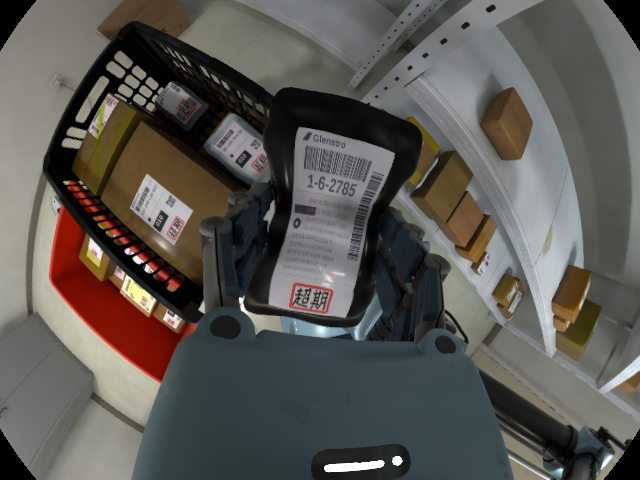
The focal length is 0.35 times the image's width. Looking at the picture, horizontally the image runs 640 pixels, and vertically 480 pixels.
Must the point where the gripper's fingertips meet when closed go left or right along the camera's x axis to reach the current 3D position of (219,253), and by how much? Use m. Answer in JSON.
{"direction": "left", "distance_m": 0.038}

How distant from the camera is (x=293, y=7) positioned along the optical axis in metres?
0.650

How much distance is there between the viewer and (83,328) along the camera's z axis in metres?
0.943

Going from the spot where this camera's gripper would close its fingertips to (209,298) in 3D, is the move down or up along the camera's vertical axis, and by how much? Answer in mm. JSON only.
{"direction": "down", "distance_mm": 21}

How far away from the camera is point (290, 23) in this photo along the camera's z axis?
697 millimetres

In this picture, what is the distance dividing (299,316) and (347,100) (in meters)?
0.190

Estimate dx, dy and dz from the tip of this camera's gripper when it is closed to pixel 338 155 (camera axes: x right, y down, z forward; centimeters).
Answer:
(0.9, -4.9, -1.8)

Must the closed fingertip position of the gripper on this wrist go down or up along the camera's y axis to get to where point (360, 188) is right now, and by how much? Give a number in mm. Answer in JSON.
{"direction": "up", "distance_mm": 29}

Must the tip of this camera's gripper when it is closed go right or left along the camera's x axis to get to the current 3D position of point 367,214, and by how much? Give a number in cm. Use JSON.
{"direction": "right", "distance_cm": 2.8}

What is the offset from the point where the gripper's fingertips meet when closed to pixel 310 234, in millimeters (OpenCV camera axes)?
(-8, 0, -2)

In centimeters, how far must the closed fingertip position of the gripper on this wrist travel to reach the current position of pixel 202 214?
31.8

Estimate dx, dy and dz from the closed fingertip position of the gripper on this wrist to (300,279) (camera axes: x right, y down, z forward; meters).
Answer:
(-0.016, 0.032, 0.011)

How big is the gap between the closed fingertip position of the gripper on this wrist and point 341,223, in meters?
0.015

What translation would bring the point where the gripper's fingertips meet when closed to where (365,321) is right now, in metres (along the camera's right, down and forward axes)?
(0.083, 0.156, 0.246)

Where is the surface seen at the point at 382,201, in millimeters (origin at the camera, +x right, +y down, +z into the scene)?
(41, -25, 141)

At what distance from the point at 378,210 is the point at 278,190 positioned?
0.219 feet

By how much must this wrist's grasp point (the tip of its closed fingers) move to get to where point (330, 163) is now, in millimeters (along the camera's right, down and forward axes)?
(4, -44, -16)

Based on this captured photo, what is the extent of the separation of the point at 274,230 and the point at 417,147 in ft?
0.392

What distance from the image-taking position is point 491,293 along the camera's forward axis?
1.200 metres

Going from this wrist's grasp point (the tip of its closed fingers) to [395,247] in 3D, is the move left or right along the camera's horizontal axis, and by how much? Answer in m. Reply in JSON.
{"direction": "right", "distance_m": 0.042}
